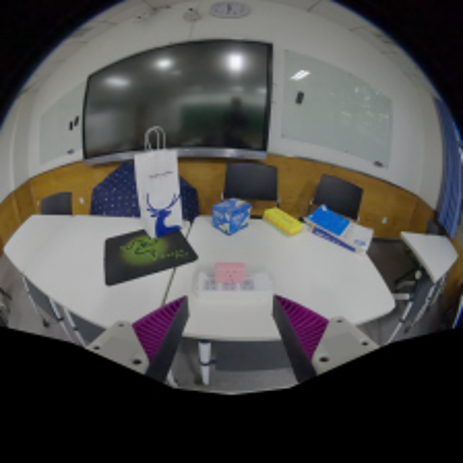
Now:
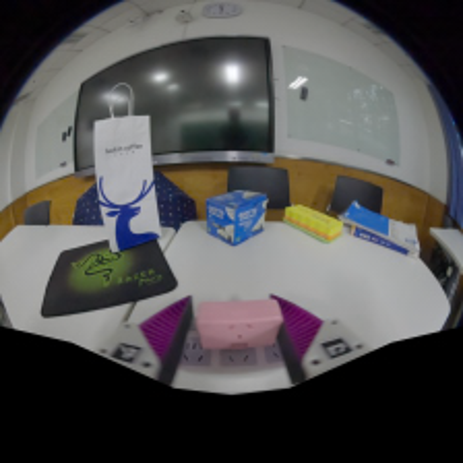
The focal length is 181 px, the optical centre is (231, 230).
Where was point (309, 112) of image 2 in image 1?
[302, 115]
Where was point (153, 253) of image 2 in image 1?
[179, 238]
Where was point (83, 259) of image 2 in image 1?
[129, 244]
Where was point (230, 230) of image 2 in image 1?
[226, 226]
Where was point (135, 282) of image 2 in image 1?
[173, 256]
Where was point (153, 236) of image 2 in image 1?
[178, 228]
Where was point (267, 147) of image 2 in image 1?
[262, 146]
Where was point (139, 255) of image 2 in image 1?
[170, 240]
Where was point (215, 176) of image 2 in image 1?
[215, 168]
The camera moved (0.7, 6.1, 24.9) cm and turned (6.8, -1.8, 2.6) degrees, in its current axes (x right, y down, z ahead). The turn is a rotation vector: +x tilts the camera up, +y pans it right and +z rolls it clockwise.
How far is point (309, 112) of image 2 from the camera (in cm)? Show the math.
Match in image 1: (302, 115)
Lens distortion: too large to triangulate
Estimated depth: about 115.0 cm
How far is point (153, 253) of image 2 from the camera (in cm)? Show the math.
Match in image 1: (179, 238)
Lens distortion: too large to triangulate
Estimated depth: about 35.1 cm
